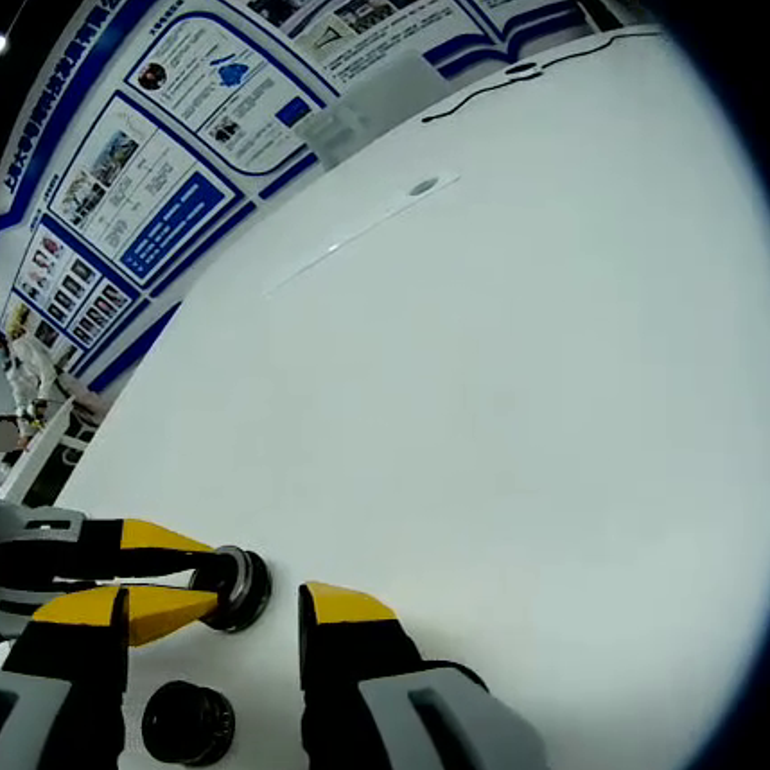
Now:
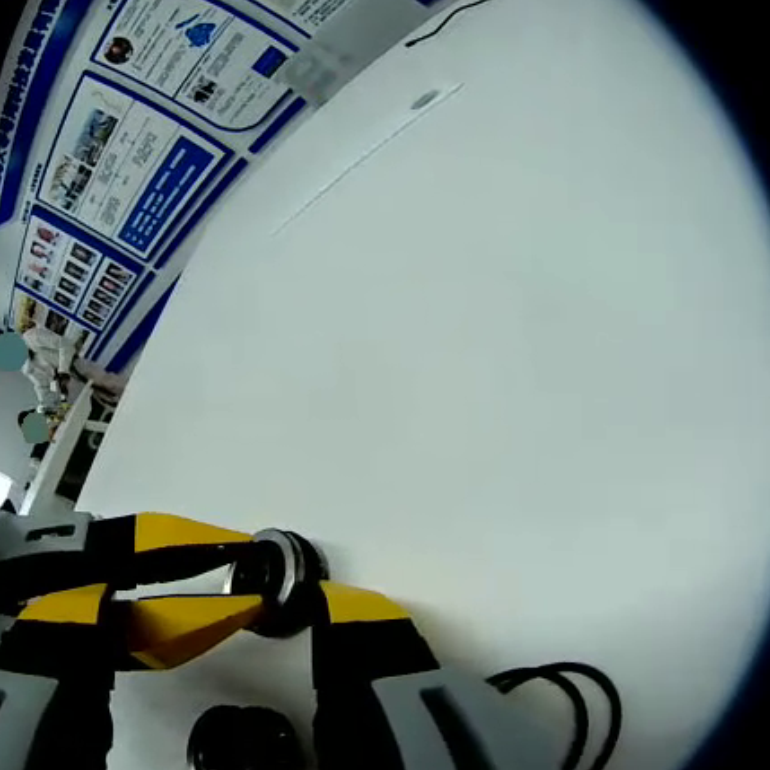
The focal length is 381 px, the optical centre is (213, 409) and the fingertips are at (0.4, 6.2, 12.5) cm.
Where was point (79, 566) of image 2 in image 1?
[72, 554]
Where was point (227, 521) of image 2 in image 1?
[194, 536]
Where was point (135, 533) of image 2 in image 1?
[122, 534]
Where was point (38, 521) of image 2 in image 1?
[37, 513]
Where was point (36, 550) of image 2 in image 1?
[35, 537]
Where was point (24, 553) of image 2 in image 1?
[23, 538]
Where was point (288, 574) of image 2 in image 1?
[239, 581]
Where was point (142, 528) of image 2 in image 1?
[128, 531]
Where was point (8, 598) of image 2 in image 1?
[7, 574]
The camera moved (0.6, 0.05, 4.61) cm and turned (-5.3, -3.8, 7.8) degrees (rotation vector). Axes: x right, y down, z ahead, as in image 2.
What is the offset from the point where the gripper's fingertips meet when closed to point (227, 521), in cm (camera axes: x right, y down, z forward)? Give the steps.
Same point in image 1: (194, 536)
Lens distortion: too large to triangulate
Depth ≈ 21.0 cm
Right of the camera = (x − centre x) × depth ÷ focal length = (227 − 213) × 21.0 ÷ 381 = 0.8 cm
Down from the camera = (y − centre y) × depth ÷ focal length = (521 − 409) × 21.0 ÷ 381 = 6.2 cm
Offset = (right, down, depth) − fingertips = (0.8, 6.2, 21.0) − (0.4, 6.2, 12.5) = (0.4, 0.0, 8.5) cm
Between the fingers? no
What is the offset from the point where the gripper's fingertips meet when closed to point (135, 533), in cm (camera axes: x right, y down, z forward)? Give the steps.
Same point in image 1: (122, 534)
Lens distortion: small
Corrected for the turn = (122, 534) rotated by (5.3, 3.8, -7.8) degrees = (165, 504)
Parallax in x = 165 − 135 = 30 px
Pixels from centre = 165 − 213 = -48 px
Depth = (focal length × move right − pixels from centre × move ahead) ÷ parallax = (381 × 0.6 − (-48) × 4.61) ÷ 30 = (228.6 − (-221.28)) ÷ 30 = 449.88 ÷ 30 = 15.0 cm
Right of the camera ≈ -3.2 cm
Down from the camera ≈ 5.2 cm
Offset = (right, down, depth) − fingertips = (-3.2, 5.2, 15.0) − (0.4, 6.2, 12.5) = (-3.6, -1.0, 2.5) cm
Between the fingers? no
